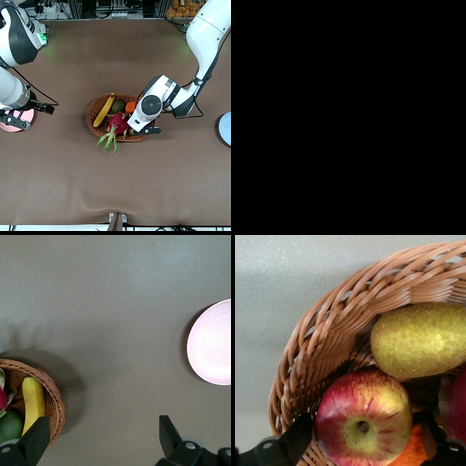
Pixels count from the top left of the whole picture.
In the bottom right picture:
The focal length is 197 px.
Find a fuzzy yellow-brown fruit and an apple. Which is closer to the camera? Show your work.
Fuzzy yellow-brown fruit: at (423, 337), depth ≈ 10.7 cm
Apple: at (363, 427), depth ≈ 12.9 cm
Comparison: 10.7 < 12.9
Closer to the camera: fuzzy yellow-brown fruit
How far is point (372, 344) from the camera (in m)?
0.124
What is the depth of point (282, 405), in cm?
12.6
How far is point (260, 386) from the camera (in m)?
0.202
